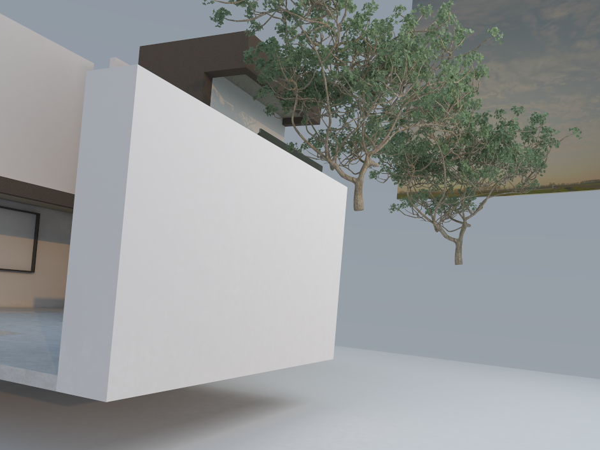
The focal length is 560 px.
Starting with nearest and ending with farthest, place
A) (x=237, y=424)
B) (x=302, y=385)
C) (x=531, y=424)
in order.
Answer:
(x=237, y=424)
(x=531, y=424)
(x=302, y=385)

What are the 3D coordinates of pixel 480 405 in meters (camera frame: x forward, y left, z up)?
(8.52, -2.81, -2.79)

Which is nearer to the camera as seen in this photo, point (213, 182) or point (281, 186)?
point (213, 182)

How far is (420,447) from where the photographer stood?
5697 millimetres

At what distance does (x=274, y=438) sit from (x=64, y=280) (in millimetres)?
8977

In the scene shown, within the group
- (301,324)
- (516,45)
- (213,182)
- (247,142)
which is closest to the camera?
(213,182)

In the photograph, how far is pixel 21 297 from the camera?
1180 cm

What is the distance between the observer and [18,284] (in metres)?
11.7

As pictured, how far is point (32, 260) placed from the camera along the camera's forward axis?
1200 cm

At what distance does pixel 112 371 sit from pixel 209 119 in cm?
222

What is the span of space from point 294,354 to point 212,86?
7206 millimetres

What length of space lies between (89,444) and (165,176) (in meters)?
2.51

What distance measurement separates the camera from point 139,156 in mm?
4064

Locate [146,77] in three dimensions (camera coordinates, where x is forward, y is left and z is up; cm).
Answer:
(413, 110, 105)

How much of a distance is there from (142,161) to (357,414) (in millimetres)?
4573

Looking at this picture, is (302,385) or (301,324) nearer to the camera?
(301,324)

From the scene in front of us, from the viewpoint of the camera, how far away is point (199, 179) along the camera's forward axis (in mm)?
4713

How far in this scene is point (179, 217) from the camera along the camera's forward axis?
14.7 ft

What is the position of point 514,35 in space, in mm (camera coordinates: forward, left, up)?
(20651, -7588, 6650)

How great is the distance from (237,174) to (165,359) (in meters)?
1.83

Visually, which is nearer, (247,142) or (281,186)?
(247,142)

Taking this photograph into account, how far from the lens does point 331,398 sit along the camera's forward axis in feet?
26.4

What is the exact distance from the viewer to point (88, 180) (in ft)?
13.5
